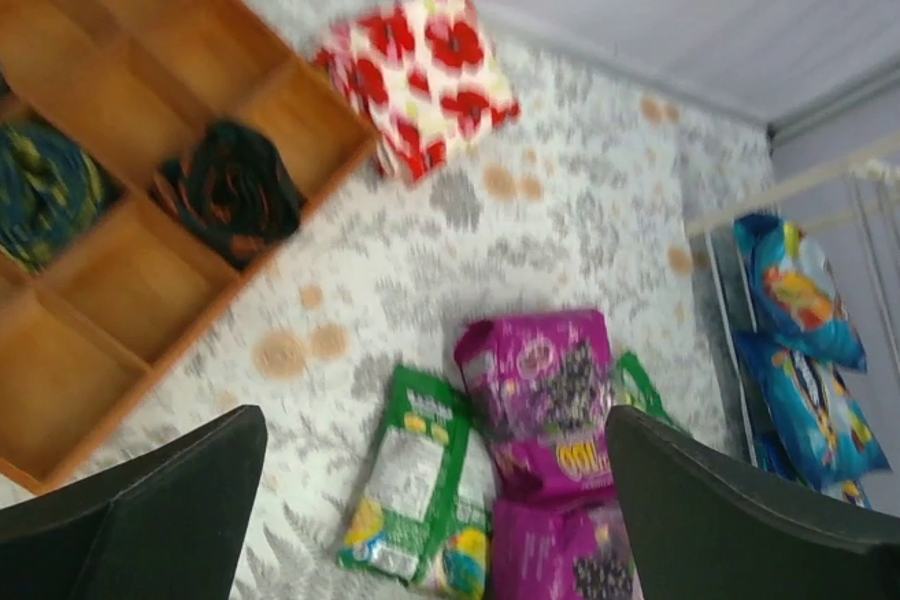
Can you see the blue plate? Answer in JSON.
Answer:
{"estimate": false}
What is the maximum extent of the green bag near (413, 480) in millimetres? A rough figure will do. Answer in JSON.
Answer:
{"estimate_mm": 153}
